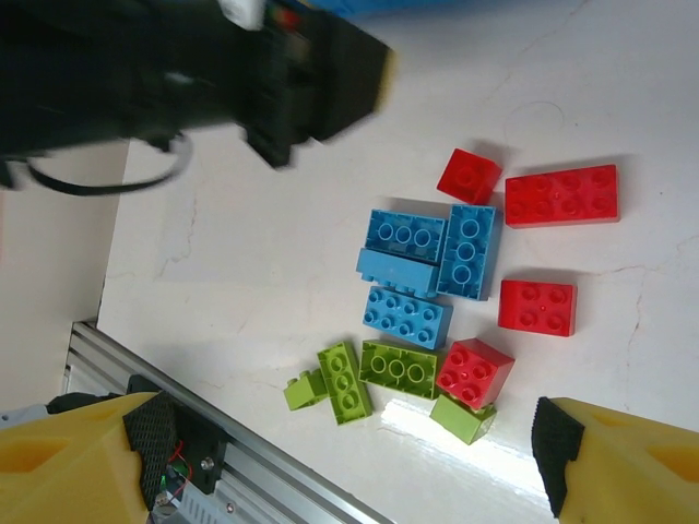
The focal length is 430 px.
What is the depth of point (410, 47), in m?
0.358
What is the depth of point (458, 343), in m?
0.276
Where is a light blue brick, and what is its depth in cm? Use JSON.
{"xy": [474, 229], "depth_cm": 29.7}
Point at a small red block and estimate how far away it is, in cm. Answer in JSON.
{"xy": [532, 306], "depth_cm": 26.8}
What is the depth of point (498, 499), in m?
0.288
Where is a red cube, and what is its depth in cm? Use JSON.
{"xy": [470, 177], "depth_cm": 29.6}
